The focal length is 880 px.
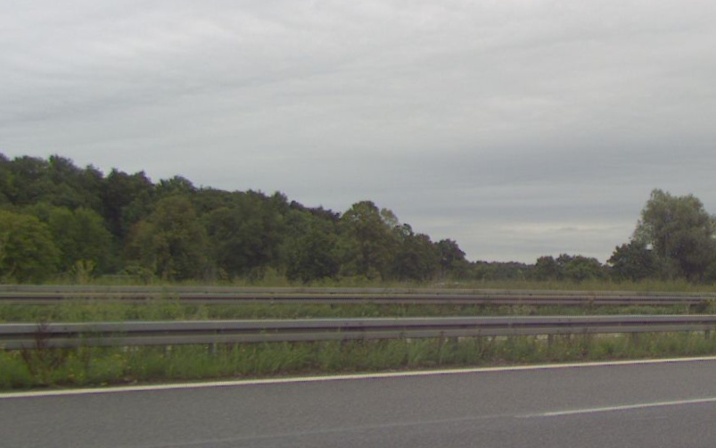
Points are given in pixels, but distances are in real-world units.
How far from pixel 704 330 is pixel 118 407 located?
1210 cm

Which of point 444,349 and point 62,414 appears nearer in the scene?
point 62,414

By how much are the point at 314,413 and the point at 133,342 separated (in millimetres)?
4438

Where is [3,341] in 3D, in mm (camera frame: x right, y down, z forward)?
(-4228, 1406, 11896)

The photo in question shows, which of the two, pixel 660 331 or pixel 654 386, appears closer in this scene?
pixel 654 386

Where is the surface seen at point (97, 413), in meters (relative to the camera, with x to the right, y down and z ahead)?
(-2.38, 1.73, 8.92)

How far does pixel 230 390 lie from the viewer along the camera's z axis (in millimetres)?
10522

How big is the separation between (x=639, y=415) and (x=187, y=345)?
21.3ft

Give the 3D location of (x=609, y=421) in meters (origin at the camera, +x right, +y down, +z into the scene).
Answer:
(2.47, 1.89, 8.36)

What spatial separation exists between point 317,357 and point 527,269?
22065 mm

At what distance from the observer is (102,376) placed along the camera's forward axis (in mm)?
11712

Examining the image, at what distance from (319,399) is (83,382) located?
3.09m

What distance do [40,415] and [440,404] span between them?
3827 millimetres

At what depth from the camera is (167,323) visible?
12.7 m

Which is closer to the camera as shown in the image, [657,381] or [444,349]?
[657,381]

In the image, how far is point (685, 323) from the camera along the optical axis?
16.4 m

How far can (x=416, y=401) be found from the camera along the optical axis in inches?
379

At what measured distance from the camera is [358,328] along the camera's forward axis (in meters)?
13.7

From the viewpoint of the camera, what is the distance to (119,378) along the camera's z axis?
450 inches

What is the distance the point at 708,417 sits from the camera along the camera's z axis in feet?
28.0

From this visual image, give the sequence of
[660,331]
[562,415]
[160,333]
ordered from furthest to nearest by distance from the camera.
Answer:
1. [660,331]
2. [160,333]
3. [562,415]

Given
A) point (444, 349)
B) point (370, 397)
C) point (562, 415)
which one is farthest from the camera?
point (444, 349)

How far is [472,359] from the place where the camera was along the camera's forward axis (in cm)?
1373
